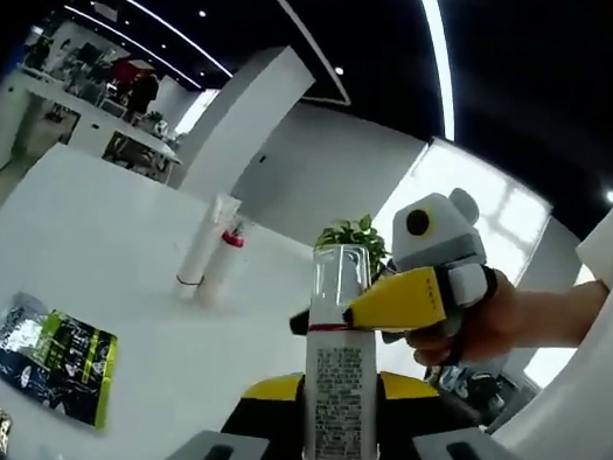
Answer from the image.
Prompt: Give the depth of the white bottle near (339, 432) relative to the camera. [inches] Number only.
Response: 2.7

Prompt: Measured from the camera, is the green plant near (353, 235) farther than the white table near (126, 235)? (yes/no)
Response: yes

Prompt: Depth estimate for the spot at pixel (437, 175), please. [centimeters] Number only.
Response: 252.5

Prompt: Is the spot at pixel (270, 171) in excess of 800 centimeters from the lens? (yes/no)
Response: no

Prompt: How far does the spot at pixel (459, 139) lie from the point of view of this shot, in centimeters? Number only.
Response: 249.1

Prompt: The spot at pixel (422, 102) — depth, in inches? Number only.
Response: 97.0

